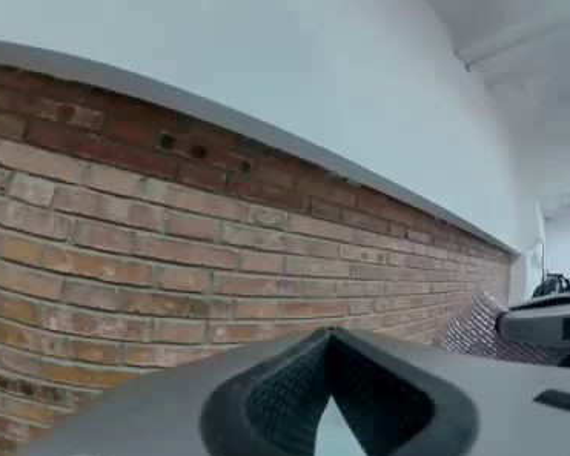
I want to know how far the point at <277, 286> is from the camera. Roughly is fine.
60 centimeters

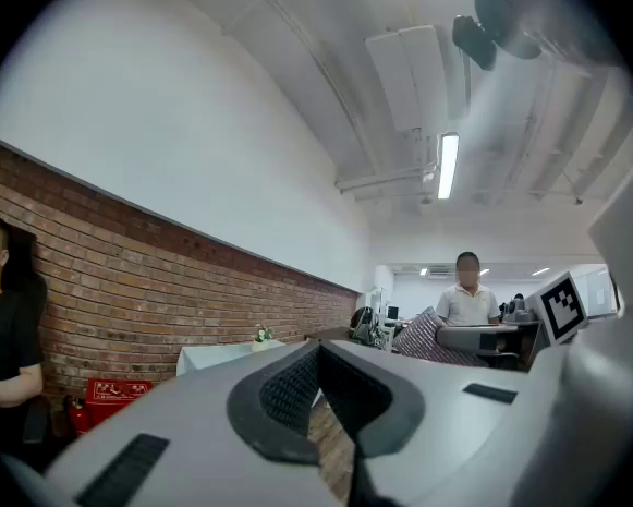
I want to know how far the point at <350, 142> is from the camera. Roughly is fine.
191 centimeters

